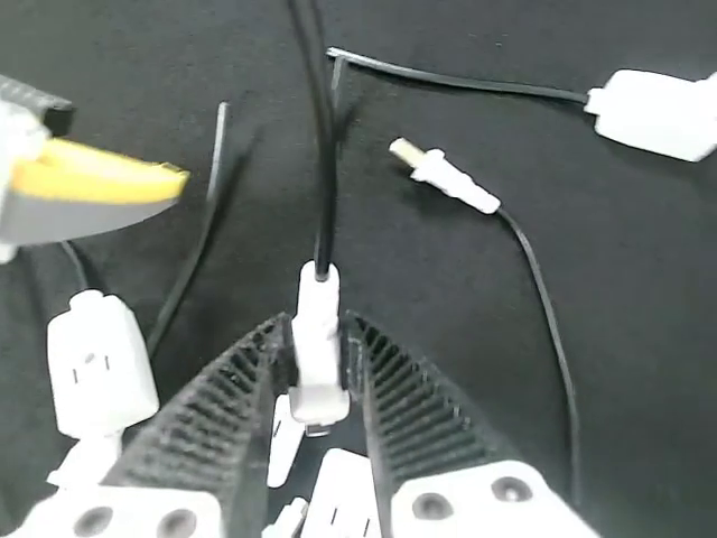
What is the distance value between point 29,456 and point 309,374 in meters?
0.14

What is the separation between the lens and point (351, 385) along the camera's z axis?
125 mm

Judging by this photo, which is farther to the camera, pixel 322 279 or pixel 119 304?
pixel 119 304

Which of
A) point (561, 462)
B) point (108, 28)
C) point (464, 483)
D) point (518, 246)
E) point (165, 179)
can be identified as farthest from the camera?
point (108, 28)

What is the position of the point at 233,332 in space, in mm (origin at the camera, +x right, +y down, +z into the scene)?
(-50, 30, 214)

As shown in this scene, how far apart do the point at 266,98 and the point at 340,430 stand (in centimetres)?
15.7

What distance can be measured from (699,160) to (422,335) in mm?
158

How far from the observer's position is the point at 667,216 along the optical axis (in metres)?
0.23

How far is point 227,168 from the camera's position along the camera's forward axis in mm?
235

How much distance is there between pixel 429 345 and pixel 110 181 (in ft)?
0.45

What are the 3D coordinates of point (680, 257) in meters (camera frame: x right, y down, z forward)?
(0.146, -0.002, 0.228)

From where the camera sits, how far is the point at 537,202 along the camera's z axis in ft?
0.77

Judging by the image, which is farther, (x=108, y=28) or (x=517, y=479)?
(x=108, y=28)

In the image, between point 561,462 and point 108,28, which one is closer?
point 561,462

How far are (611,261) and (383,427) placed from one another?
0.17m

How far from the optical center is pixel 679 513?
19.8cm

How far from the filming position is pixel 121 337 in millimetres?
192

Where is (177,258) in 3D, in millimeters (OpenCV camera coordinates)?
(-76, -1, 223)

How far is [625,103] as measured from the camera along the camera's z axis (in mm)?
233

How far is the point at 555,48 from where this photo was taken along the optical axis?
25.7 centimetres

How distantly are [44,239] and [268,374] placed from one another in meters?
0.07

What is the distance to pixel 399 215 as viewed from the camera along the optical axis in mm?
231

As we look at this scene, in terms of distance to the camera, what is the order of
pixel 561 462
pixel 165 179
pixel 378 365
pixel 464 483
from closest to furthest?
pixel 464 483, pixel 378 365, pixel 165 179, pixel 561 462
